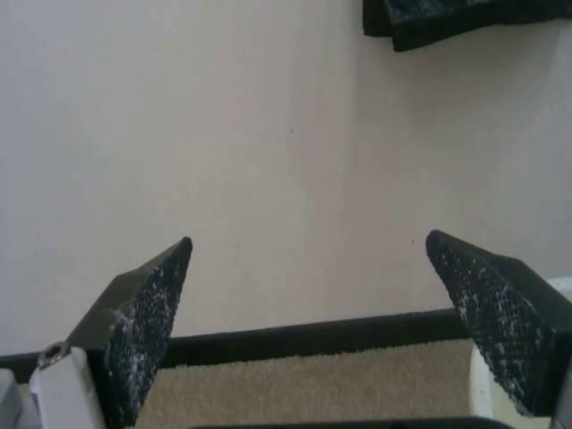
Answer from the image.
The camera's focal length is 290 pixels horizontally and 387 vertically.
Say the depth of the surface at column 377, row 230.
46.4 centimeters
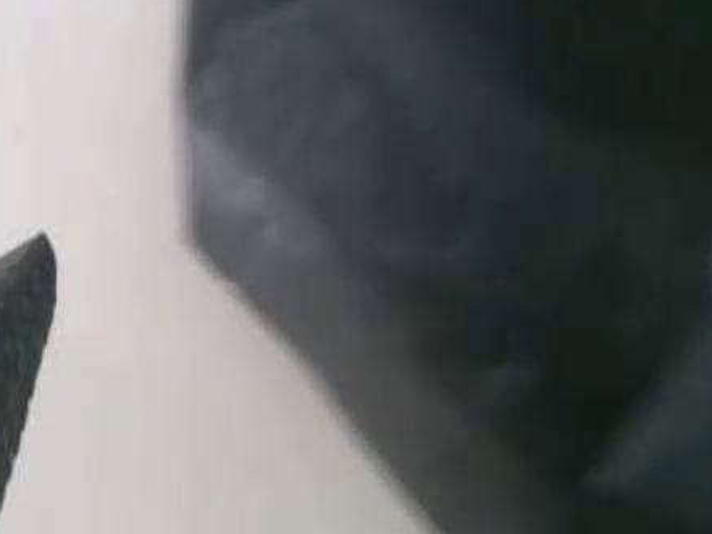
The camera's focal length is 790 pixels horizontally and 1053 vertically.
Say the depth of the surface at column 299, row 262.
33.9 centimeters
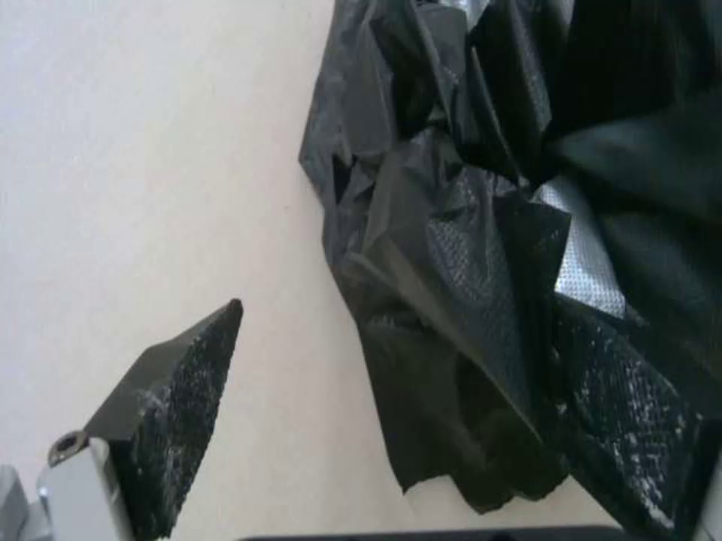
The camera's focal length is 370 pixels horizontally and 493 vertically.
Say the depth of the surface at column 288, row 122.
25.7 centimeters
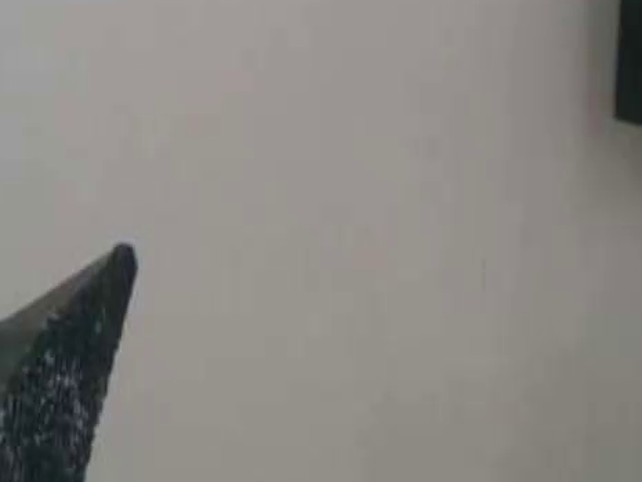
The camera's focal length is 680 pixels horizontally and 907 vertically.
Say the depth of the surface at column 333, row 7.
45.8 centimeters
